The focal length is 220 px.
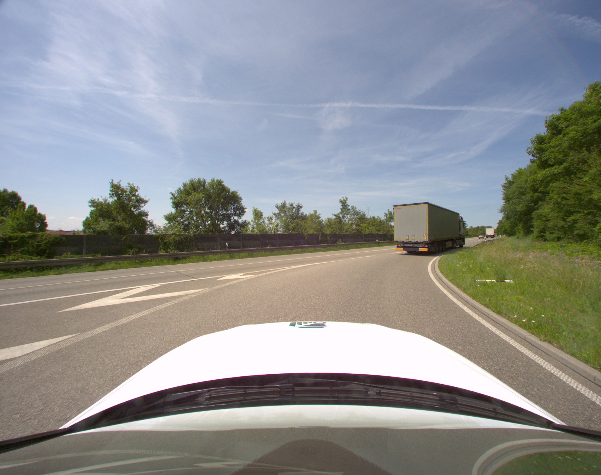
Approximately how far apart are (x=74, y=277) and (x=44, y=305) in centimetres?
636

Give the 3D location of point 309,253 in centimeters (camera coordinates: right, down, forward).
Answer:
(45, 169, 2216)

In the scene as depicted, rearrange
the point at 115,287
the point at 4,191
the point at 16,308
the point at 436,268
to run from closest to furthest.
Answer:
1. the point at 16,308
2. the point at 115,287
3. the point at 436,268
4. the point at 4,191

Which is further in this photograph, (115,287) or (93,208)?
(93,208)

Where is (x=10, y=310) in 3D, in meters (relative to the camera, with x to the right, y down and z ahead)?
(-6.65, 1.66, 5.08)

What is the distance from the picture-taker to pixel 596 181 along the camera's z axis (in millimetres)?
13271

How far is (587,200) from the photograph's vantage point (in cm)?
1403

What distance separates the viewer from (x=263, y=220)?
89.3 ft

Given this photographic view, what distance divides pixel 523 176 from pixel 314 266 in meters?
42.2

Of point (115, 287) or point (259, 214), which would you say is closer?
point (115, 287)

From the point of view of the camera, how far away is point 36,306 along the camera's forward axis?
534 centimetres

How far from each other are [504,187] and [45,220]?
226 feet

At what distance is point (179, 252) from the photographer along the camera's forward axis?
649 inches

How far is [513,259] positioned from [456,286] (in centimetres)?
628

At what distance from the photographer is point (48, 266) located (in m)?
11.4

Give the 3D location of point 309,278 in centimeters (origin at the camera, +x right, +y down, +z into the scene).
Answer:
(17, 157, 839)

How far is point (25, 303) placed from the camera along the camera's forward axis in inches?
227

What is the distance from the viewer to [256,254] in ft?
65.5

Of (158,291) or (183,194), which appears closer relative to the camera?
(158,291)

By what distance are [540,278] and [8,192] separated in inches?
1979

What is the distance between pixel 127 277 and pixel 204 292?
19.5 feet

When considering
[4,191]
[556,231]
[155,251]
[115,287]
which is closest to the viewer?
[115,287]

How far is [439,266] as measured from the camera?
10.3m
